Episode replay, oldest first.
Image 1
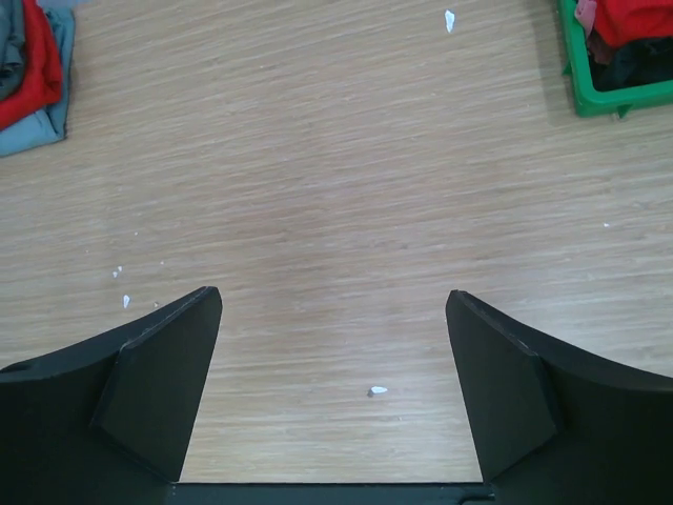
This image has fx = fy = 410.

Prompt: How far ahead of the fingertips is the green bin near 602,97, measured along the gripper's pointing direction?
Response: 26.5 cm

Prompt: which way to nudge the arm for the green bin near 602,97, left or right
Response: right

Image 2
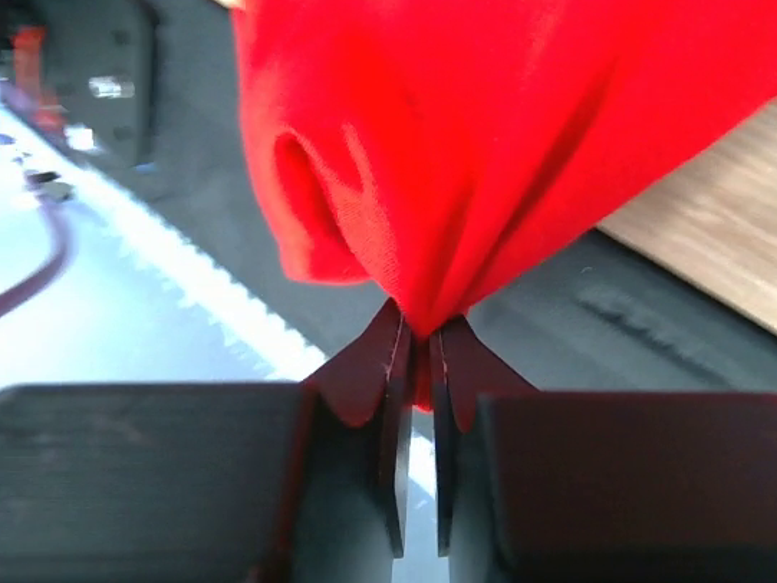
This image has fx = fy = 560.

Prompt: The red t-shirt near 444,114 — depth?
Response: 13.6 cm

